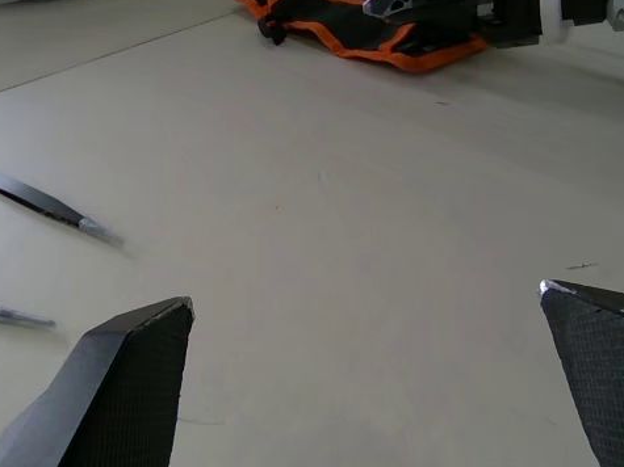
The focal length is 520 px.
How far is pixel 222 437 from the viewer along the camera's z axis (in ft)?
0.477

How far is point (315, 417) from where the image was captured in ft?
0.500

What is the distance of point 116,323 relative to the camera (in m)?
0.080

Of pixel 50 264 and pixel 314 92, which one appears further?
pixel 314 92

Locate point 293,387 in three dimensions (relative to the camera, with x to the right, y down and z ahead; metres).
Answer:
(-0.006, 0.048, 0.160)

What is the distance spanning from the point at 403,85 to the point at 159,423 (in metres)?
0.291

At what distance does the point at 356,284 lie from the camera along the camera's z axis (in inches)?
7.71

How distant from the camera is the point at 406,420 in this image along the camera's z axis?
15.3 cm

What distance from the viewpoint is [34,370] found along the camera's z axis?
15.9 centimetres

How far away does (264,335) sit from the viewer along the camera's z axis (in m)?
0.176

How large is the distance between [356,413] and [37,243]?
5.58 inches

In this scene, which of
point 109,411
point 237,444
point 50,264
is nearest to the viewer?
point 109,411

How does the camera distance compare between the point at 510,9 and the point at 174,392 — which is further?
the point at 510,9

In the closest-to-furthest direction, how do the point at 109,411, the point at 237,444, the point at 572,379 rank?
the point at 109,411 → the point at 572,379 → the point at 237,444

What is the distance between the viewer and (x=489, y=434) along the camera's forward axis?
0.492ft

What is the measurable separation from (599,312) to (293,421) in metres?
0.098

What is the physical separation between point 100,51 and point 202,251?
21.9 cm

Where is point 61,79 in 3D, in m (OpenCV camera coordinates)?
(-0.153, -0.094, 0.318)

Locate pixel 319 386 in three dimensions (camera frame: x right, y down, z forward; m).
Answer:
(0.002, 0.048, 0.161)

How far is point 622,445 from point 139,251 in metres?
0.175

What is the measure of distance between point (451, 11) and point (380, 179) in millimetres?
149

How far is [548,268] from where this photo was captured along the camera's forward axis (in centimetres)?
20.7

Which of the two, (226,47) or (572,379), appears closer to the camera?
(572,379)
